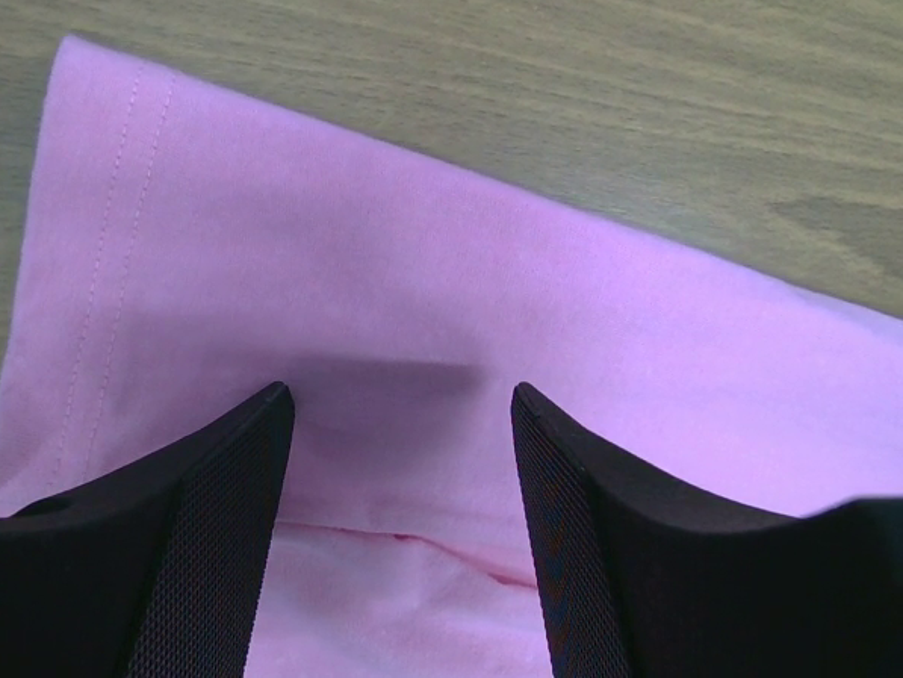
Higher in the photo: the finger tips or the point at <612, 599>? the finger tips
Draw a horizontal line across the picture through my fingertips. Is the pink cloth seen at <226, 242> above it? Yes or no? yes
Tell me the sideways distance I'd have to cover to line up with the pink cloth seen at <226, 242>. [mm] left by 41
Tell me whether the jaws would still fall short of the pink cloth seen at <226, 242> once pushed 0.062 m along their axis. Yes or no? no
